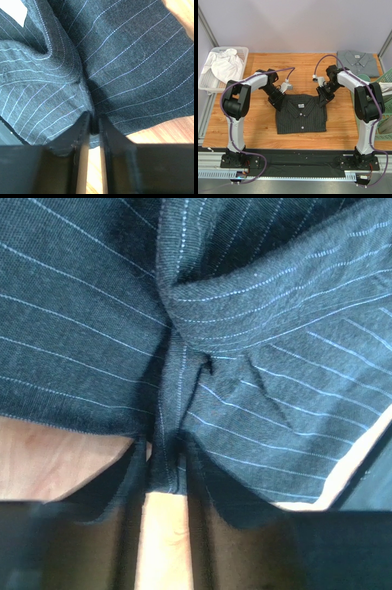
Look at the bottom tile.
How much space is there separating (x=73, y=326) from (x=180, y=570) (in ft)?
0.61

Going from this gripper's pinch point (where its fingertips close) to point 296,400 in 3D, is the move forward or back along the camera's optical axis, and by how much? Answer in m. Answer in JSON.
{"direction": "forward", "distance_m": 0.022}

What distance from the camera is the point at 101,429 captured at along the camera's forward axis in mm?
132

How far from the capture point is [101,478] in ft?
0.30

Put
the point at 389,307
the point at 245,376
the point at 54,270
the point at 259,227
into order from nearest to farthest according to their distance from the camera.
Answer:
the point at 54,270 → the point at 259,227 → the point at 245,376 → the point at 389,307

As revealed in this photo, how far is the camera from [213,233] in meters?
0.11

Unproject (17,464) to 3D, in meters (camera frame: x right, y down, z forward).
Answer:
(-0.067, 0.026, 0.126)

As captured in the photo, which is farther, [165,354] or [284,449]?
[284,449]

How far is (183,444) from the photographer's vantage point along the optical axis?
0.14m

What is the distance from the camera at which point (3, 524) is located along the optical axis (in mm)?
39

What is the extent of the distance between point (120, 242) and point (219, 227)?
0.03 meters

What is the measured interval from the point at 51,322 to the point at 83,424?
41 mm

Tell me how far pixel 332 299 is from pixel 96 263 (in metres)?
0.10

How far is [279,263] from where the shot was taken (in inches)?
4.35

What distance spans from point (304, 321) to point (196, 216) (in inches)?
2.78

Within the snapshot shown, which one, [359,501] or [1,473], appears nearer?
[1,473]

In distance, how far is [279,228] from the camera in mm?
124

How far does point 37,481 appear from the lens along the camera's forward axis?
13.5 centimetres

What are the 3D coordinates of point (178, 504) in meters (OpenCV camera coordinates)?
(-0.010, 0.061, 0.193)

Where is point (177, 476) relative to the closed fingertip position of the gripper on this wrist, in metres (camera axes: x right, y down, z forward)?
(0.004, 0.015, 0.003)

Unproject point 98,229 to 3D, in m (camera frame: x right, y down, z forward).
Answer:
(-0.027, -0.046, 0.097)

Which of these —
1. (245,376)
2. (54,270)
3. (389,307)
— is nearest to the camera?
(54,270)

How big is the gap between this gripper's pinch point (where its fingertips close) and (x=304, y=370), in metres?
0.07

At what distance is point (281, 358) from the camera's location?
15.6 centimetres

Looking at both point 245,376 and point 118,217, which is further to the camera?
point 245,376

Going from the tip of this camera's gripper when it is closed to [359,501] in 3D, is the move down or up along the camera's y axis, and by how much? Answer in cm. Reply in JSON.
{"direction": "down", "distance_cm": 8.3}

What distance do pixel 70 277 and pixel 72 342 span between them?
20mm
